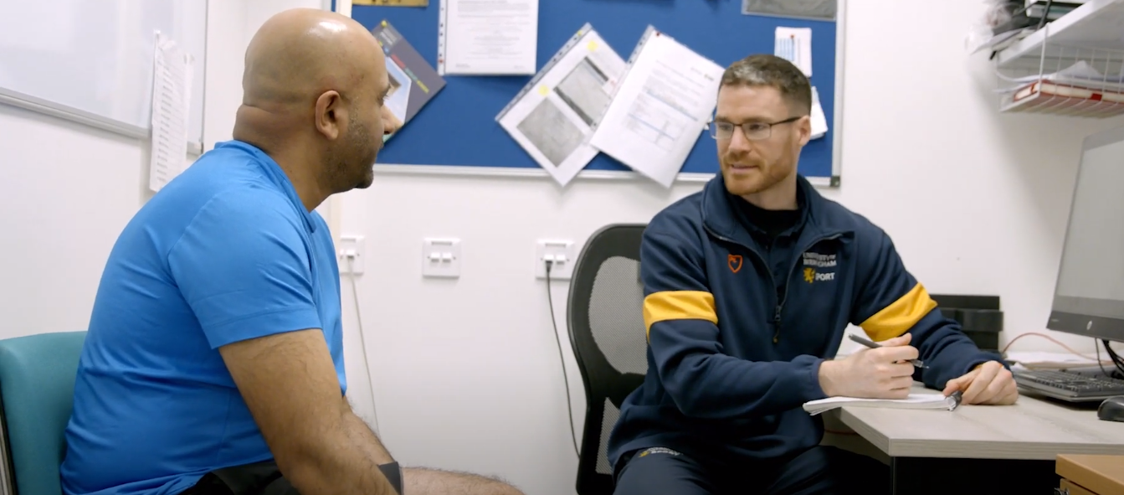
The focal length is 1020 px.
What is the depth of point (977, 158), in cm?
219.0
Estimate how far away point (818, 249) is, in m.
1.67
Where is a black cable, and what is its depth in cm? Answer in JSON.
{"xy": [560, 356], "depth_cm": 221.8}
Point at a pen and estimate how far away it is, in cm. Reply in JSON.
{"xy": [877, 346], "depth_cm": 146.4}
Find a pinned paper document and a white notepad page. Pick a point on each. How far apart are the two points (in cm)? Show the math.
Pinned paper document: at (566, 105), depth ≈ 222.4 cm
White notepad page: at (884, 403), depth ≈ 137.9 cm
Difference in the image plane ≈ 67.2 cm
Depth difference = 222.4 - 137.9 = 84.5 cm
Straight-line distance = √(difference in the image plane² + depth difference²) = √(67.2² + 84.5²) = 108.0 cm
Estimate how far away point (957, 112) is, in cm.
219.5
